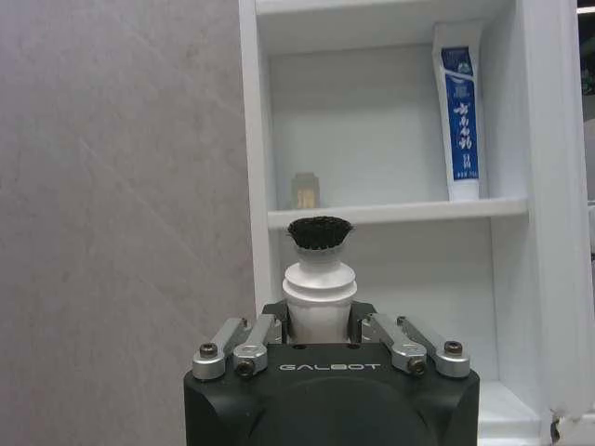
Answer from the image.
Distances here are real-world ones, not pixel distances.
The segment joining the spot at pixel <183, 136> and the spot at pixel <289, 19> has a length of 208 millimeters.
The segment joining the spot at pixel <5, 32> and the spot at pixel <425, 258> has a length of 649 millimeters.
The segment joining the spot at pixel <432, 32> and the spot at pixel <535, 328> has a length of 335 millimeters.
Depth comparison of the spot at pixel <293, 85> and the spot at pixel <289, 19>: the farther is the spot at pixel <293, 85>.
